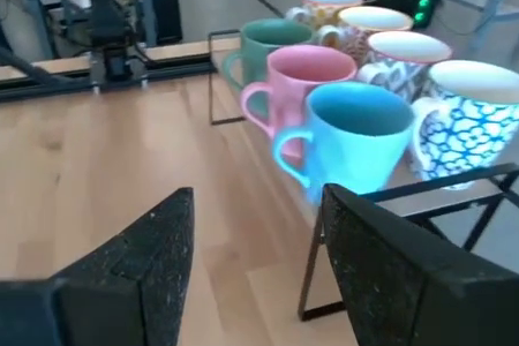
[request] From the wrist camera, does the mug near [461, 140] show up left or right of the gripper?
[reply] Right
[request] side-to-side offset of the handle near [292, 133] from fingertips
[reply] Right: 5.0 cm
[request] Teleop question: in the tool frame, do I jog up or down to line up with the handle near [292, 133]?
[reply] Down
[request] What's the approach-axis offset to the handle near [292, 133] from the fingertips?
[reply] 19.9 cm
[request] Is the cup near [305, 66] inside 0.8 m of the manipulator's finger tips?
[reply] Yes
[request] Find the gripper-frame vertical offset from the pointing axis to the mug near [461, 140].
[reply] Down: 5.4 cm
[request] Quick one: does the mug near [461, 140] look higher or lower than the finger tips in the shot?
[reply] Higher
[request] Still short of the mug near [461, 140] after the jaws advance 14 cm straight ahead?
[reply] Yes
